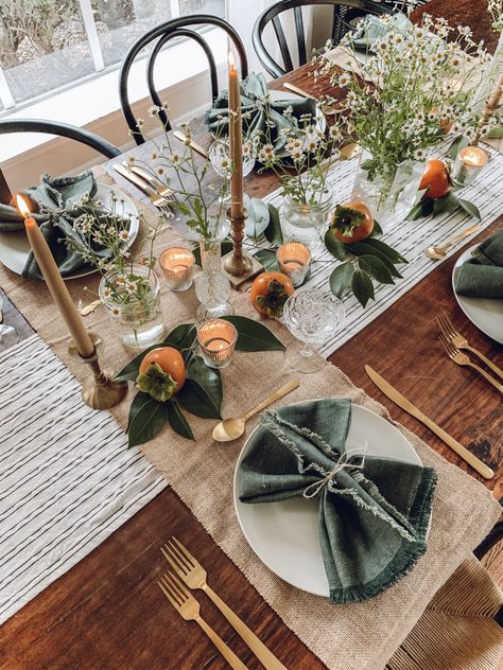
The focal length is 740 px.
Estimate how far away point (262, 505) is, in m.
0.947
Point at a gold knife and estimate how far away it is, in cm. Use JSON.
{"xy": [429, 423], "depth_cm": 104.3}
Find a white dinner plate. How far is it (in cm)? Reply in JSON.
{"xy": [299, 515], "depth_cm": 93.6}
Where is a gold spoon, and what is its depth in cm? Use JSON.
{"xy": [238, 424], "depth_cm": 102.1}
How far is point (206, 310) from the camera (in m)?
1.144
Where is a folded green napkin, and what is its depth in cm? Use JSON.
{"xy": [346, 496], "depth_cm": 91.2}
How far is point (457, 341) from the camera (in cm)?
113.8
